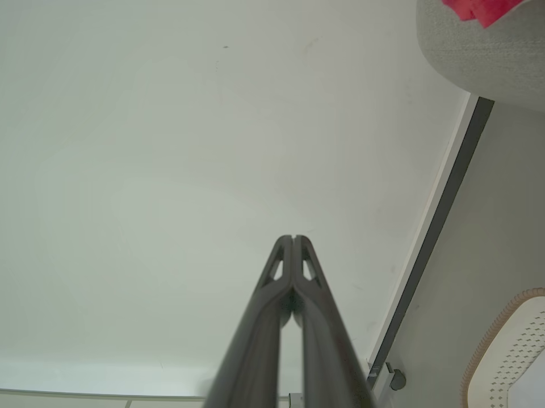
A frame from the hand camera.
Along the viewing direction, how far away is pixel (350, 15)? A rough figure will do.
approx. 53 centimeters

Note to self: check how much farther pixel (189, 375) is from the camera than pixel (531, 264). A rough figure will do.
approx. 57 centimeters

What's the distance from my viewpoint to pixel (155, 340)? A rough figure will do.
approx. 94 centimeters

Work out how far pixel (419, 304) is from the camera's viewpoint. A rough figure will do.
approx. 80 centimeters

What's the depth to pixel (524, 366)? A rough figure will do.
approx. 38 centimeters

Give me the depth of pixel (403, 58). A rough figure will do.
approx. 56 centimeters

Estimate the true distance between pixel (155, 340) and pixel (403, 58). A rough figure will do.
approx. 109 centimeters

